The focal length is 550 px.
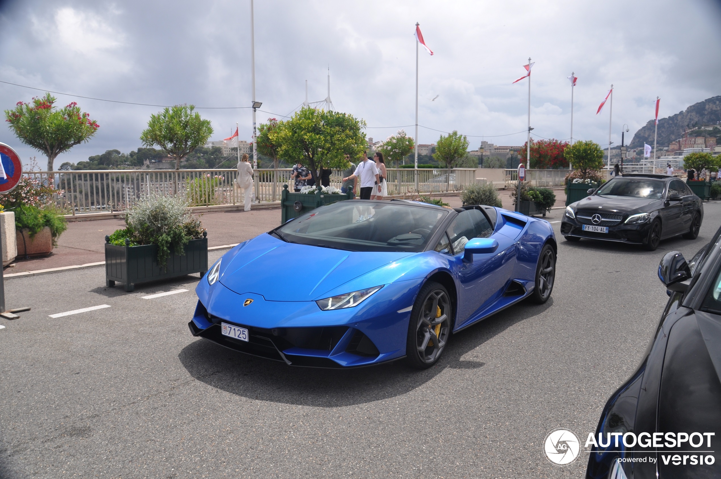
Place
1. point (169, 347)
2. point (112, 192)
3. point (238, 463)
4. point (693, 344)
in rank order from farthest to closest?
point (112, 192)
point (169, 347)
point (238, 463)
point (693, 344)

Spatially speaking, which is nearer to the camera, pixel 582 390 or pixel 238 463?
pixel 238 463

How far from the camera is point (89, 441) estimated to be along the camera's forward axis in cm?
311

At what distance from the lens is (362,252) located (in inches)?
176

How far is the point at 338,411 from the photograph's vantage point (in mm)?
3562

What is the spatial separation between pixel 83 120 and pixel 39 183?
30.3m

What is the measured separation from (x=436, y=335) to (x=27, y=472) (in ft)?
9.39

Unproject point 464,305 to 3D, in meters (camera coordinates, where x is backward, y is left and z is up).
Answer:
(-4.78, -0.91, -0.58)

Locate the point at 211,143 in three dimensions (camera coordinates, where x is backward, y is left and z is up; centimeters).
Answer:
(-4488, 1220, 787)

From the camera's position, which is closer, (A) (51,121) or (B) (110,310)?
(B) (110,310)

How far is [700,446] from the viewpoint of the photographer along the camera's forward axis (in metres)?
1.70

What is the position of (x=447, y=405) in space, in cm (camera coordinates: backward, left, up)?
(-368, -59, -112)

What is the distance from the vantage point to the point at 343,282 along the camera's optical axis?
3969 millimetres

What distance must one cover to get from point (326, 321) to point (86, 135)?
38.9 m

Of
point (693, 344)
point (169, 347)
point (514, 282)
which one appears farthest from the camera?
point (514, 282)

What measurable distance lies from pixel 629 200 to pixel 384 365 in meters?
9.18

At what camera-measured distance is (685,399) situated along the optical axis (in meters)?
1.92

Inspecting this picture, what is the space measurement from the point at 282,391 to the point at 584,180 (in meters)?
19.8

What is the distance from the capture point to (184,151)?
39.2 m

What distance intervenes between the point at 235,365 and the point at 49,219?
6659 millimetres

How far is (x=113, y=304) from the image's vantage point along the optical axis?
6246 millimetres

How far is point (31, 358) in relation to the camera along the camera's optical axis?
4465mm

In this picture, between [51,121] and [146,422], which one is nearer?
[146,422]
